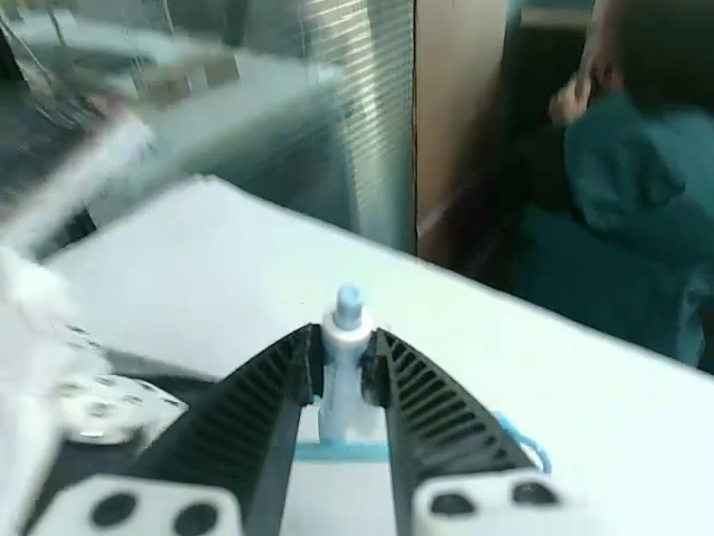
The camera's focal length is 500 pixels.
I want to know how far the spot at 681,478 is from the camera. In centimeters, please. Return JSON.
Answer: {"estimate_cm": 37}
Quick one: depth of the spot at 113,239 in centimeters? Return JSON.
Answer: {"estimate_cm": 63}
Let me know the depth of the spot at 378,284. In centimeters, please. Return JSON.
Answer: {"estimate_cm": 54}
